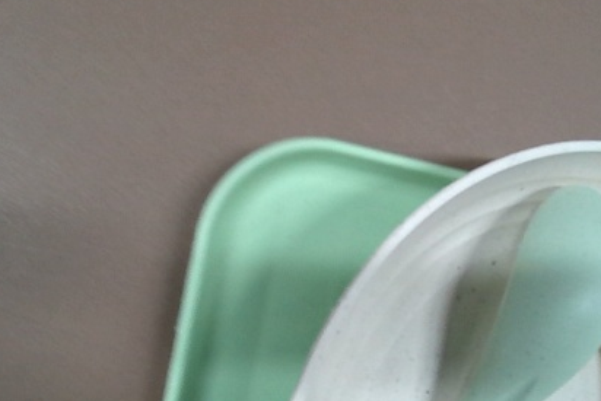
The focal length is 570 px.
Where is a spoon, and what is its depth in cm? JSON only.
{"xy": [568, 282], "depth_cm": 15.0}
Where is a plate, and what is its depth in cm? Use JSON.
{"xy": [374, 387], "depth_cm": 14.8}
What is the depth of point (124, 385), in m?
0.162
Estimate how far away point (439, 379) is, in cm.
15.6
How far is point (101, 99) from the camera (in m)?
0.162
